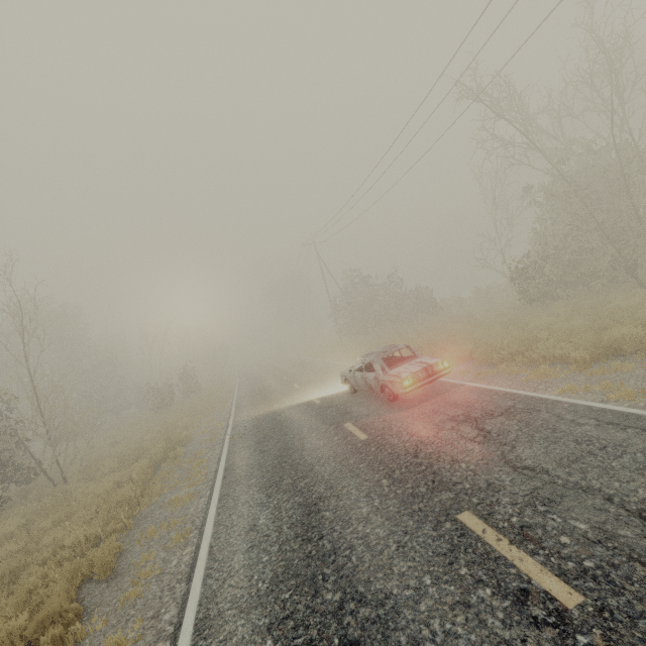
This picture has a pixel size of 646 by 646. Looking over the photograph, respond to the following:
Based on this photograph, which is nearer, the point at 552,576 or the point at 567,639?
the point at 567,639

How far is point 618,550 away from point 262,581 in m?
3.96

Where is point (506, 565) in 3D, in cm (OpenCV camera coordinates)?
(183, 243, 323)

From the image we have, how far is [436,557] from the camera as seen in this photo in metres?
3.62

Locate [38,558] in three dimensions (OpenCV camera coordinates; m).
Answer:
(-6.54, 5.42, 7.43)

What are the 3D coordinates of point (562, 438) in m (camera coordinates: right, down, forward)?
(3.76, 1.81, 5.07)

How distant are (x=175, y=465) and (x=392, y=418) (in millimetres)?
8196

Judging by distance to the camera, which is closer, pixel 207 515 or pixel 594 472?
pixel 594 472

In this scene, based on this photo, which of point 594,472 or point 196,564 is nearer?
point 594,472

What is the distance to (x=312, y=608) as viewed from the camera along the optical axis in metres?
3.57

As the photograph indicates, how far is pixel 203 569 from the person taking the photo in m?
5.00

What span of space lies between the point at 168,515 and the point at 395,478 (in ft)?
19.1

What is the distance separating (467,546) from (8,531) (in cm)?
1302

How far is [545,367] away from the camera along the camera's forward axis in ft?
27.8

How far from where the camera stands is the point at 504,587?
3.02m

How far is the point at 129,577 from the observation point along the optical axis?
575 centimetres

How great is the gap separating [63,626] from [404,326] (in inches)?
1089

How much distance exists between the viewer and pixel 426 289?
30266 mm

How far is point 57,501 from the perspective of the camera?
36.8 feet

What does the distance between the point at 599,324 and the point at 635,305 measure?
2.26m

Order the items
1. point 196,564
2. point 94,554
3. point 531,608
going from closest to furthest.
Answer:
1. point 531,608
2. point 196,564
3. point 94,554

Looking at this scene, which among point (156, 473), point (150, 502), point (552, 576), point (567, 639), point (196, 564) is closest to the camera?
point (567, 639)
